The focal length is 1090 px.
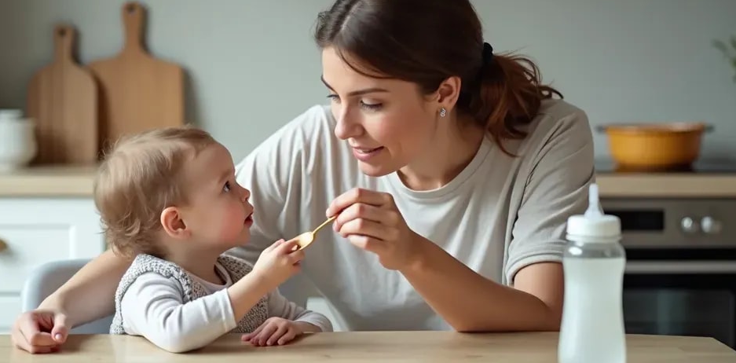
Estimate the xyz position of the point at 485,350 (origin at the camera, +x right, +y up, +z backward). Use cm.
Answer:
(14, -21, -134)

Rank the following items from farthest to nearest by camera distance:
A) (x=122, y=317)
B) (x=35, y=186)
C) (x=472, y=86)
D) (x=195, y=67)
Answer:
(x=195, y=67) > (x=35, y=186) > (x=472, y=86) > (x=122, y=317)

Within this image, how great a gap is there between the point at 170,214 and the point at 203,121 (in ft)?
5.67

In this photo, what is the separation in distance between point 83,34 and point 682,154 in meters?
1.77

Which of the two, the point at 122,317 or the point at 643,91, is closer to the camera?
the point at 122,317

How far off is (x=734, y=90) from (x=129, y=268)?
91.2 inches

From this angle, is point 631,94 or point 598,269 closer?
point 598,269

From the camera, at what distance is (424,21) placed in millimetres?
1647

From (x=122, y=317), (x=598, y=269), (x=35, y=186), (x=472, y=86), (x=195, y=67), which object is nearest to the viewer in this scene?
(x=598, y=269)

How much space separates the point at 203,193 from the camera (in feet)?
5.29

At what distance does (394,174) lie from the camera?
1896 millimetres

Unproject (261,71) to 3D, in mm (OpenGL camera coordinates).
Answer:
(-325, 335, -3293)

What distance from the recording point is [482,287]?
147cm

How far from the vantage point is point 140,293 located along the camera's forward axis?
1.46 meters

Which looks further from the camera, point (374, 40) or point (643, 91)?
point (643, 91)

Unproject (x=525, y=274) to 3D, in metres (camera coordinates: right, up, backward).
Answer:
(0.24, -0.14, -1.67)

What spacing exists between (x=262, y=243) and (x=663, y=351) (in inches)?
31.2

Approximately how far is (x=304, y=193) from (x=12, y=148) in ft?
4.43

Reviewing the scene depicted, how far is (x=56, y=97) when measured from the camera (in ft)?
10.5

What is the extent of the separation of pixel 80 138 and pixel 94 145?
0.05 metres

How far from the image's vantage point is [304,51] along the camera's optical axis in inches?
130

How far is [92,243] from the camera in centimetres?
274

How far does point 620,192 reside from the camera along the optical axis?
9.01 feet
